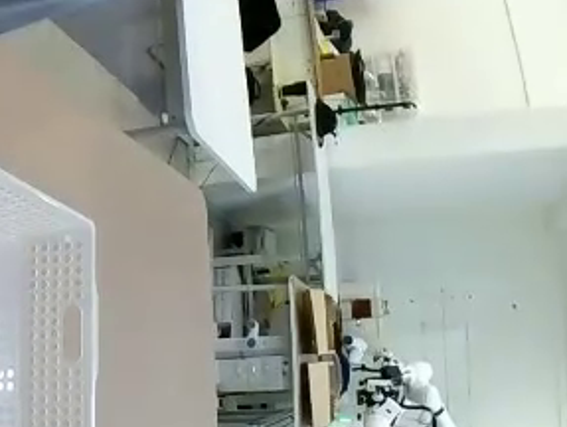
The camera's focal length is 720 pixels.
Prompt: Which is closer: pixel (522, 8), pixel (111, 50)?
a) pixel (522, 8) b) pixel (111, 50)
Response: b)

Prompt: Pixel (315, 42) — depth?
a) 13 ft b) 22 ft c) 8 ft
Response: a)

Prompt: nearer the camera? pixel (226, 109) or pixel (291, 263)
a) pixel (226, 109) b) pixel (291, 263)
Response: a)

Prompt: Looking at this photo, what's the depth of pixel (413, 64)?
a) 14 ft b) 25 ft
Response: a)

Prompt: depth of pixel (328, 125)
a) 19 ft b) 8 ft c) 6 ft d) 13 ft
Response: d)

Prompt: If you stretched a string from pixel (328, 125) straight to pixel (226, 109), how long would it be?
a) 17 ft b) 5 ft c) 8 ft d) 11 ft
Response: c)

